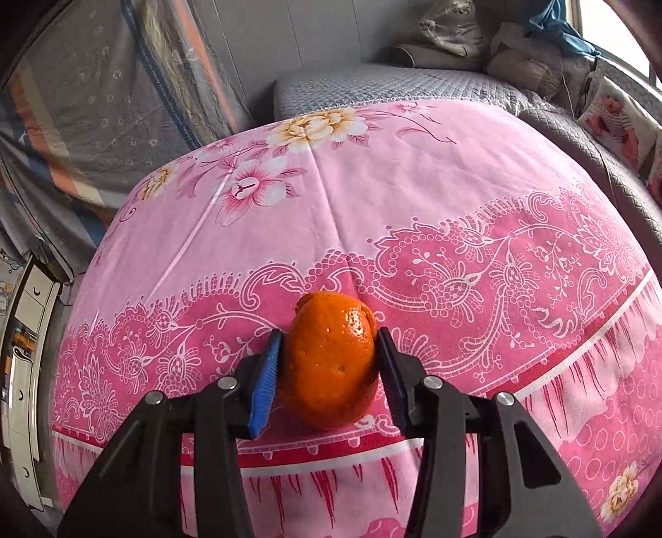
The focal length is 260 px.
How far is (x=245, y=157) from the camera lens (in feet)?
0.918

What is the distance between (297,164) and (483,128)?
0.238 metres

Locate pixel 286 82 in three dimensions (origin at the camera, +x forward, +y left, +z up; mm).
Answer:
(1059, 237, 978)

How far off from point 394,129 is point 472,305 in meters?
0.229

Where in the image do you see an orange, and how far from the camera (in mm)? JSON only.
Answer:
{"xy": [331, 364], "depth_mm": 99}

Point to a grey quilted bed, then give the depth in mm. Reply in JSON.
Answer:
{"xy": [392, 82], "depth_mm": 826}

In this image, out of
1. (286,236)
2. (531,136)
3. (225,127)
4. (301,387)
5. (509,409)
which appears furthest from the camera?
(225,127)

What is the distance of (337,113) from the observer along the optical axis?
320mm

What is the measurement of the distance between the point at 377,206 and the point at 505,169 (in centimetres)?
14.4

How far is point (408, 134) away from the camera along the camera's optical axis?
0.255 metres

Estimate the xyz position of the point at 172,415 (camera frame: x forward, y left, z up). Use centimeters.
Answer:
(6.1, 5.1, -4.8)

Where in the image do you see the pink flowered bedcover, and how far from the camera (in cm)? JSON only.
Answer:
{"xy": [372, 186], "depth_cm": 20.9}

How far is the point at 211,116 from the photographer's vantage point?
90.8 cm

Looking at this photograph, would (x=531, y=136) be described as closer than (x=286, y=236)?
No

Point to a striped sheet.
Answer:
(104, 103)

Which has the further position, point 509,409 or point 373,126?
point 373,126

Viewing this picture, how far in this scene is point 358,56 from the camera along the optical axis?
122.4 centimetres

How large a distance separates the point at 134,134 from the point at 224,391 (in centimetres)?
134.1

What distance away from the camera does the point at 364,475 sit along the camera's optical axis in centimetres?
9.3

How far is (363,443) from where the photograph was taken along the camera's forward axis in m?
0.104

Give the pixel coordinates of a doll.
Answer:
(616, 120)

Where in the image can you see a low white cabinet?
(25,351)

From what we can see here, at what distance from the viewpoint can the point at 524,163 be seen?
0.639ft
